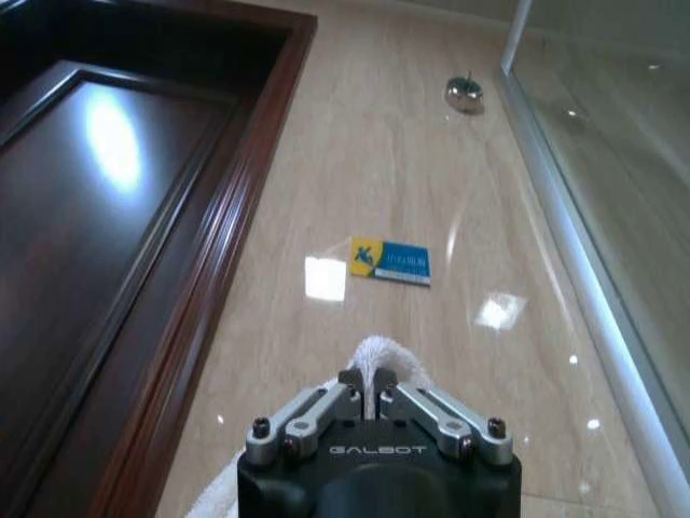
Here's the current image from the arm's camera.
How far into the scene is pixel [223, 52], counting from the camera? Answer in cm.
102.1 centimeters from the camera.
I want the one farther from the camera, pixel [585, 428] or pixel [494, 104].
Pixel [494, 104] is further.
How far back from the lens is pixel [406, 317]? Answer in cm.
Maybe 49.1 centimeters.
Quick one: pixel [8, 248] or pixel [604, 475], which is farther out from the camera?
I'd go with pixel [8, 248].
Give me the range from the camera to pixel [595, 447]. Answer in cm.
Pixel [595, 447] sits about 41.0 centimeters away.
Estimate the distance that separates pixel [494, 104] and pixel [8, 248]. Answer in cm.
It comes to 104.3 centimeters.
